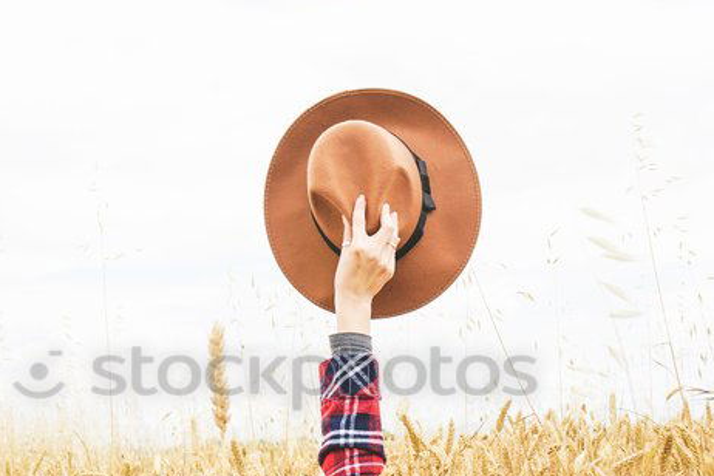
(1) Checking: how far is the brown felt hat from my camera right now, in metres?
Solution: 1.66
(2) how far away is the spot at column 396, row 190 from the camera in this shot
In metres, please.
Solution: 1.66
